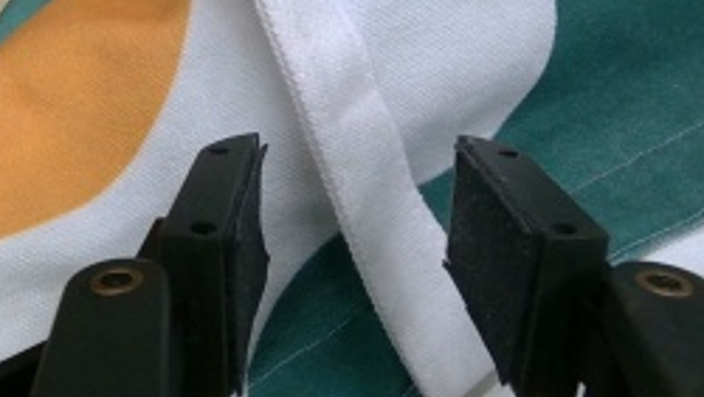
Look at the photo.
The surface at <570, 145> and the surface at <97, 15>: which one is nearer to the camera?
the surface at <97, 15>
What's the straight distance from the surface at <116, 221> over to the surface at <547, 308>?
8.1 cm
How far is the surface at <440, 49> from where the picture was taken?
14.8 cm
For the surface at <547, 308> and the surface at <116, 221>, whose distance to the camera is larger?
the surface at <116, 221>
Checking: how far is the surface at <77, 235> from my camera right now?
12.1 cm
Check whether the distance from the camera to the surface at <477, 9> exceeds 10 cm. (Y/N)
Y
